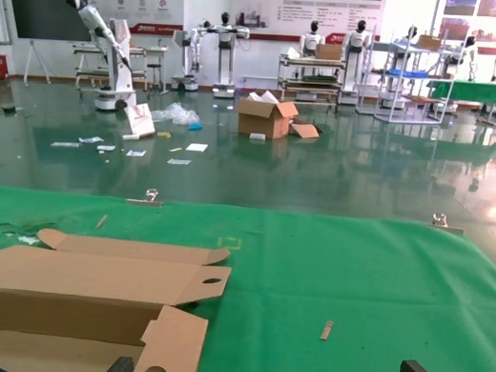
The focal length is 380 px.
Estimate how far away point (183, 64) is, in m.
5.65
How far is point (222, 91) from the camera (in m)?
5.72
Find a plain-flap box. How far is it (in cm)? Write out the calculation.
Position in the image: (268, 119)
Opposite edges: (239, 117), (289, 121)
Span in the image = √((289 - 239)² + (121 - 117)²) = 50 px
True span ≈ 55.6 cm
Distance from the camera = focal length × true span / span in the image = 380 × 55.6 / 50 = 422.6 cm
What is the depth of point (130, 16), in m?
5.39
